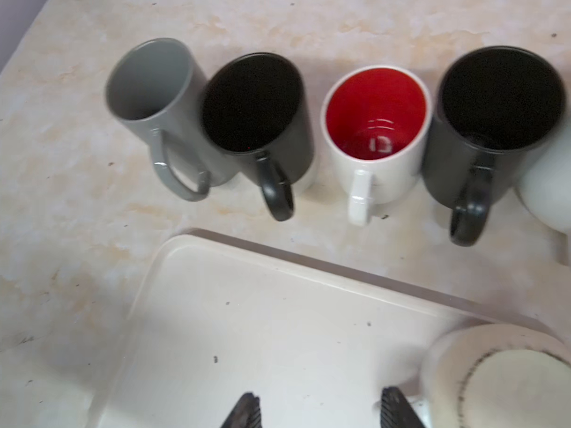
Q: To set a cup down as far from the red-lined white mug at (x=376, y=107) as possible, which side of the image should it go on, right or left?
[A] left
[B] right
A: A
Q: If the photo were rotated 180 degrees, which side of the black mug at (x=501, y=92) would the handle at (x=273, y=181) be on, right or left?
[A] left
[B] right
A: B
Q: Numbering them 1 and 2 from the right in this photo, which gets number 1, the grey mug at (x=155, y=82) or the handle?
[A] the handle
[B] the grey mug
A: A
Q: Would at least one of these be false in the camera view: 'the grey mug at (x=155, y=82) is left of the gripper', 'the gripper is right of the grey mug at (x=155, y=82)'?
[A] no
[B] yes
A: A
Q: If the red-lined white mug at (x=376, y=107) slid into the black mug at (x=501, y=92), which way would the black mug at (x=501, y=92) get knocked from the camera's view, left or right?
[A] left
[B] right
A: B
